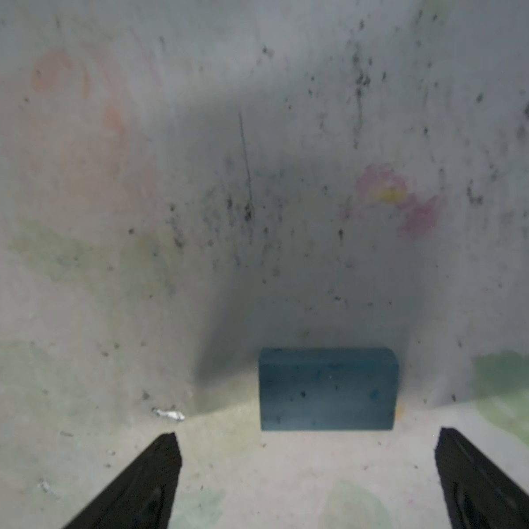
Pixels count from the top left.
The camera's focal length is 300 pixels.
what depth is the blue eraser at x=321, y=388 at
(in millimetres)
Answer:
About 97 millimetres.
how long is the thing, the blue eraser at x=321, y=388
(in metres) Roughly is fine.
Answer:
Best guess, 0.04 metres.
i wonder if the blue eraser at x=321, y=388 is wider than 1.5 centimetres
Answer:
yes
